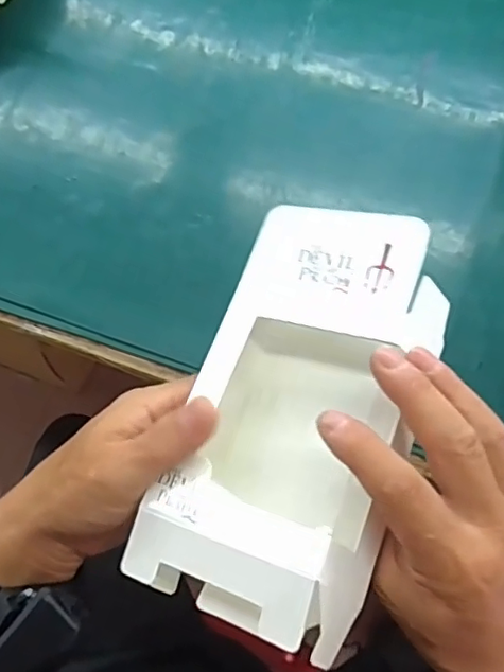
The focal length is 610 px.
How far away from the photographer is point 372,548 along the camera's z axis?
0.954ft

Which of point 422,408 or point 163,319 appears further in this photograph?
point 163,319

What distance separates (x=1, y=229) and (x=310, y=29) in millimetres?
315

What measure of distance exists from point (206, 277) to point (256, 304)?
0.392 ft

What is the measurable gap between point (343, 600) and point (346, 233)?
18.9 cm

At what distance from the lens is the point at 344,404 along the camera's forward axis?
0.348m

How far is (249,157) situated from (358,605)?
33.6cm

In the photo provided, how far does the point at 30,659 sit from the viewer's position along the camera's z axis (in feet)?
0.959

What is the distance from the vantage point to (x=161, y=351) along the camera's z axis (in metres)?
0.432

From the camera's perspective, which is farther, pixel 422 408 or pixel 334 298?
pixel 334 298

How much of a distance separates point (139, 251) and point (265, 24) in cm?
24.4

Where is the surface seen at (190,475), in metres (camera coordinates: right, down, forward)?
(-0.031, 0.069, 0.301)

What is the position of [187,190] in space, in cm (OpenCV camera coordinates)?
(-5.1, -11.3, 46.9)

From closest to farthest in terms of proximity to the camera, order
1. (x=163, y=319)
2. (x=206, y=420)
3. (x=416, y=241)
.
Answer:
(x=206, y=420), (x=416, y=241), (x=163, y=319)

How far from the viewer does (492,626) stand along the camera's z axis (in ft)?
0.868

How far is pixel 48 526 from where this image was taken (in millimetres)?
303

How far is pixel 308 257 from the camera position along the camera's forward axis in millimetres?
345

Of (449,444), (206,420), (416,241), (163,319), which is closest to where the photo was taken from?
(449,444)

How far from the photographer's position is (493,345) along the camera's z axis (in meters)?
0.436

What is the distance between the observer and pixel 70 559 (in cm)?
33.6

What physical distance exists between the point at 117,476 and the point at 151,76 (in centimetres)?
36.0

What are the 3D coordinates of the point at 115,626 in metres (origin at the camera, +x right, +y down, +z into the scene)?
(-0.117, 0.249, 0.514)

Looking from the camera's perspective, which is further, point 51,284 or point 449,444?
point 51,284
